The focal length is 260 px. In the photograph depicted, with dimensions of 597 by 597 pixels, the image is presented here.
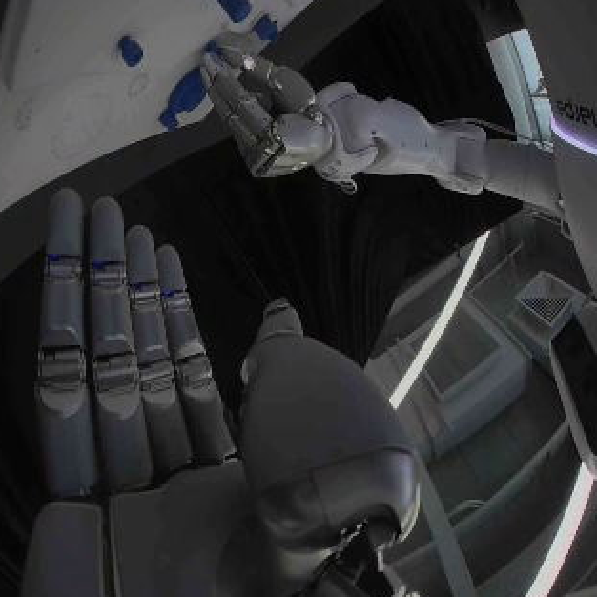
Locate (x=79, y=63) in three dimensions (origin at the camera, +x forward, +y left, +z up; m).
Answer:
(0.086, 0.116, 0.113)

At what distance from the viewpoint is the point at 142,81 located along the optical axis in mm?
172

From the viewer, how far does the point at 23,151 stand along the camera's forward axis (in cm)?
9.6

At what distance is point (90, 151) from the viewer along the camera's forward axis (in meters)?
0.18

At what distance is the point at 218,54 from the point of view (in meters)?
0.23

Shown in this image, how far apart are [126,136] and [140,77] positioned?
8.2cm

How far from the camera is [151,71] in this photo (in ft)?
0.56

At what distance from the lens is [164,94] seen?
0.747 feet

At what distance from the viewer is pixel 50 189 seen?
0.17m

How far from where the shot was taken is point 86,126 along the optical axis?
148mm

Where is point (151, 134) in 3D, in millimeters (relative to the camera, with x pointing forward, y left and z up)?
(276, 185, 180)

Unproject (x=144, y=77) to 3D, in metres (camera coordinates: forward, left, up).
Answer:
(0.168, 0.127, 0.163)

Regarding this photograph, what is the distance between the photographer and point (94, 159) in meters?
0.19
